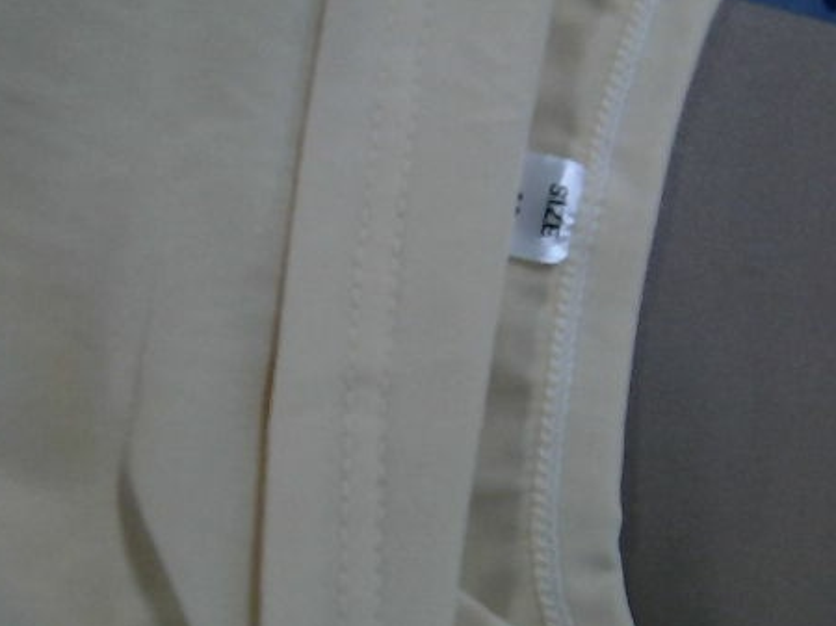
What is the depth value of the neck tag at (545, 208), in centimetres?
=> 15.5
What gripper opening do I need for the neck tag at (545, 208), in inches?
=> 0.4
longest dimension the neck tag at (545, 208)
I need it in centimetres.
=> 2.0
